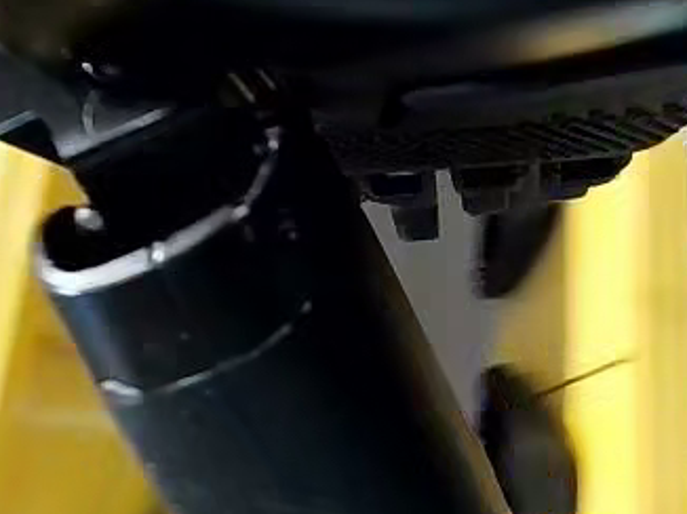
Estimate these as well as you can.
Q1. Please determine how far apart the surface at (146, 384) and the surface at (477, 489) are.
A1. 0.042 m

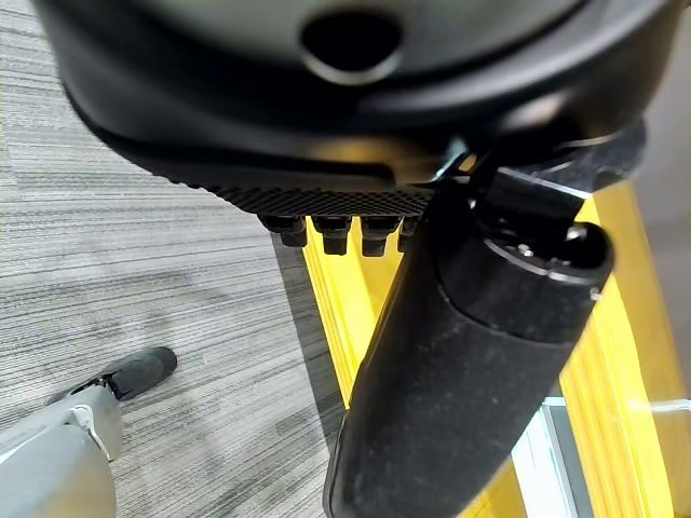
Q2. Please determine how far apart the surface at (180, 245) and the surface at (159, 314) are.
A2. 0.138 m

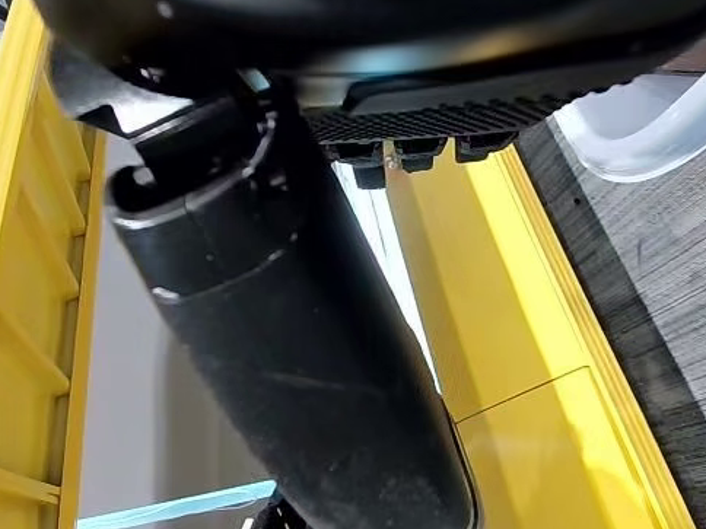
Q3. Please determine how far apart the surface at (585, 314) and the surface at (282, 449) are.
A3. 0.703 m

